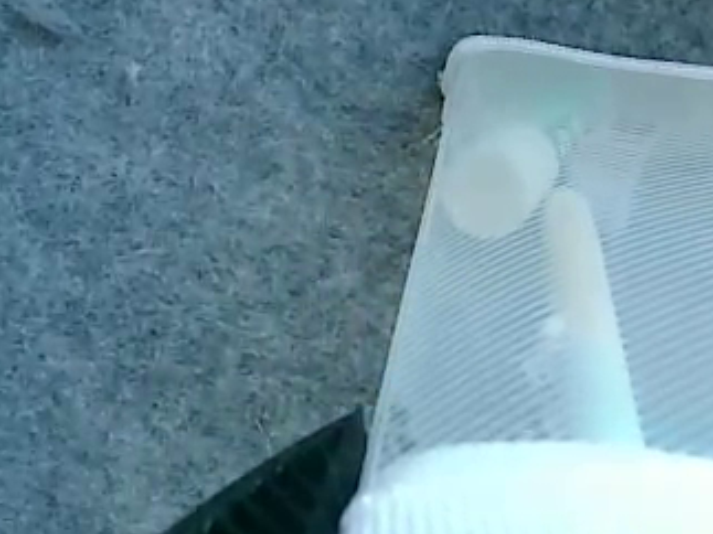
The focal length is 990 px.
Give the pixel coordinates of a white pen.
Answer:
(577, 325)

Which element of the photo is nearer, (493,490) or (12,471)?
(493,490)

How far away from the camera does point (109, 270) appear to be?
275mm

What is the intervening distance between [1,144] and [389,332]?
0.116 meters

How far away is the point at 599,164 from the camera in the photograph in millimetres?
278

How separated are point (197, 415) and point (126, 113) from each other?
0.278ft

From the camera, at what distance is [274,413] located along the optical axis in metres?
0.278

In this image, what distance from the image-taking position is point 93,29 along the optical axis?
275 mm

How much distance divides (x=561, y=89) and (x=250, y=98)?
0.286 ft

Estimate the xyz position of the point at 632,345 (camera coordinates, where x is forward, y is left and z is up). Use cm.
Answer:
(27.4, -7.7, -2.2)

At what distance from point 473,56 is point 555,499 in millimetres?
197

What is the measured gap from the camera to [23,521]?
0.272 meters

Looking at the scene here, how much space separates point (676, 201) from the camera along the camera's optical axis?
0.279 meters

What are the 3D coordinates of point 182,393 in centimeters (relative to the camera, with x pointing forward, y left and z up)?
(27.7, 4.8, -3.5)

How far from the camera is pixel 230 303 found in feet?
0.912

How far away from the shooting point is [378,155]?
0.283 meters

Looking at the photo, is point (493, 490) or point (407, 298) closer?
point (493, 490)
